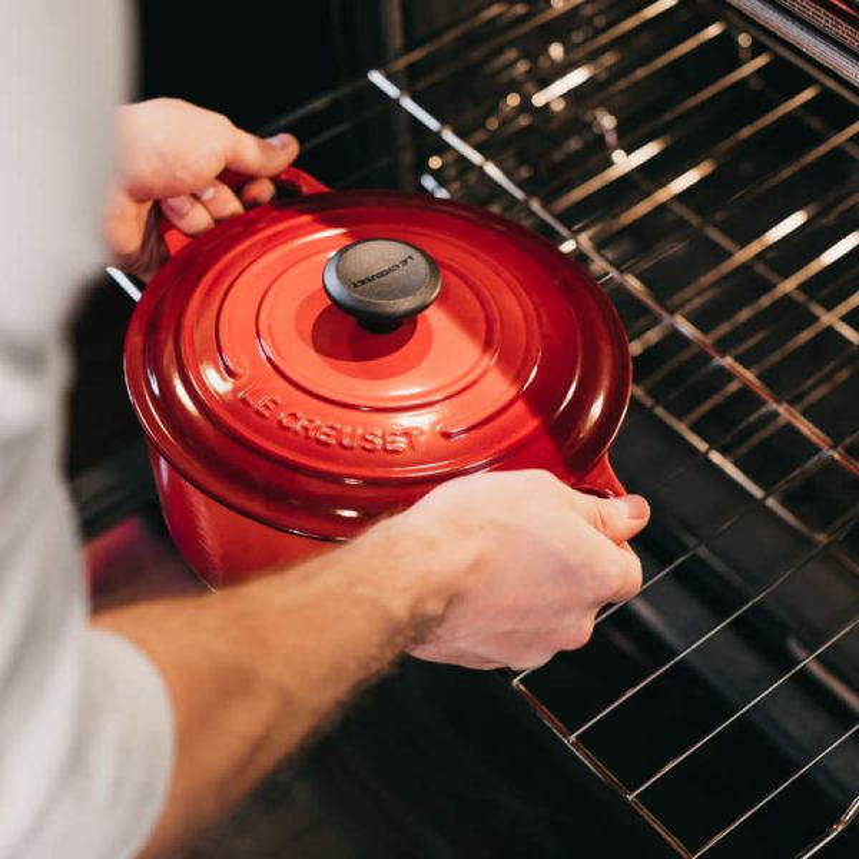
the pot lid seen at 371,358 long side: 24.0cm.
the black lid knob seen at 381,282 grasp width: 5.5cm.
